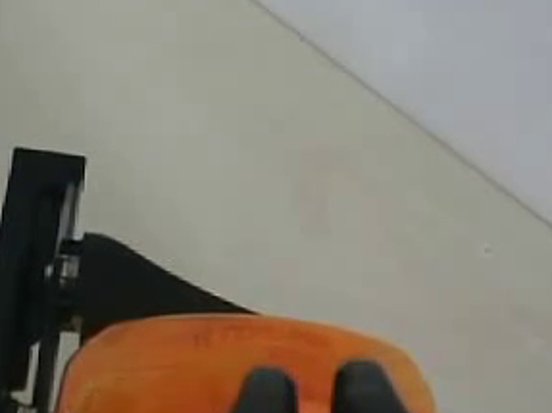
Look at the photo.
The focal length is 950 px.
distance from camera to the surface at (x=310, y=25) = 71.0 cm
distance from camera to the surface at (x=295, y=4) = 71.9 cm
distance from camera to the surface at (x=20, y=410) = 26.0 cm
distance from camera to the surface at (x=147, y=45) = 72.9 cm
